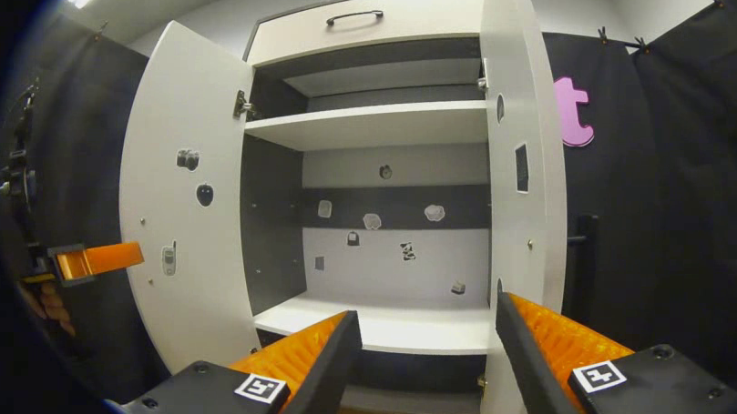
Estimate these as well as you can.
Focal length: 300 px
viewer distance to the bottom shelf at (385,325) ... 21.8 inches
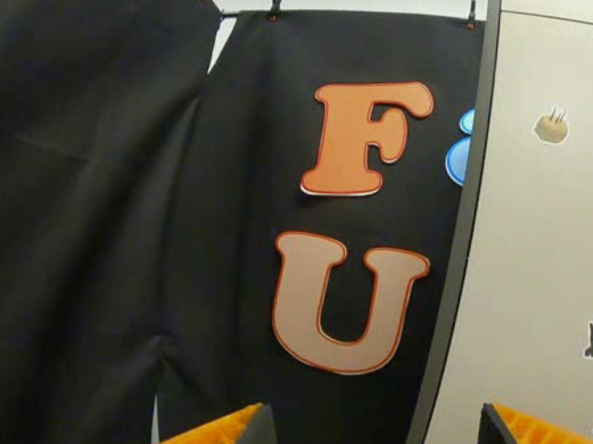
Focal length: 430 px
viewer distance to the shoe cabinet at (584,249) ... 12.8 inches
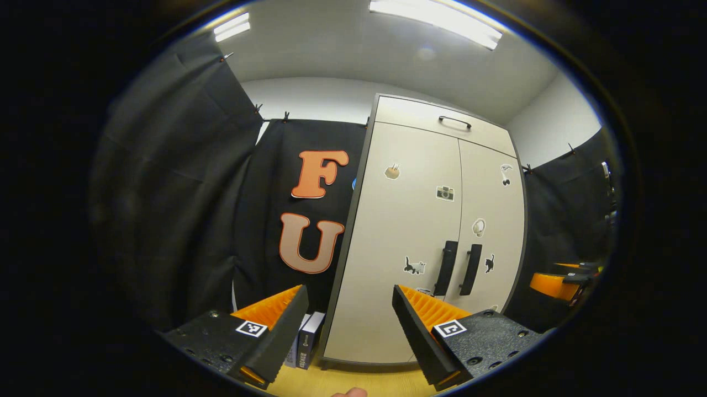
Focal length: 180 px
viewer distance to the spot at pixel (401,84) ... 56.7 inches
